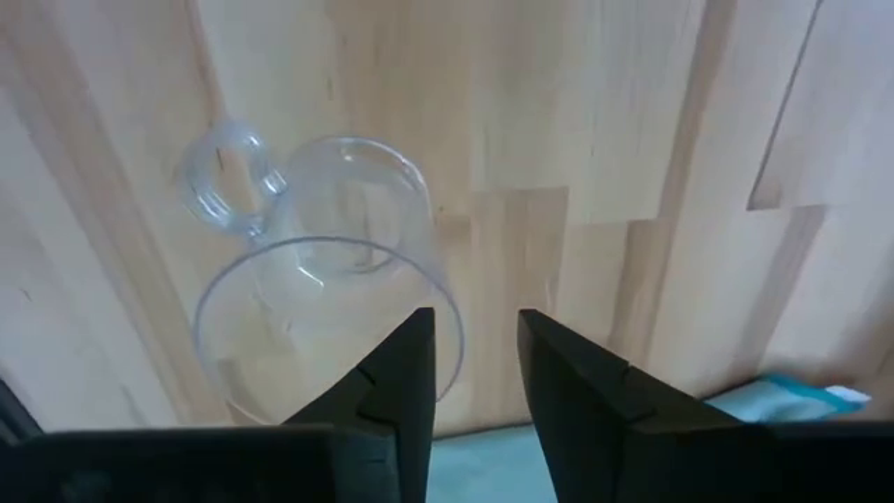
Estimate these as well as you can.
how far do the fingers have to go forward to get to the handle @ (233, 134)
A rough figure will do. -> 3 inches
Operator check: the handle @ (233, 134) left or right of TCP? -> left
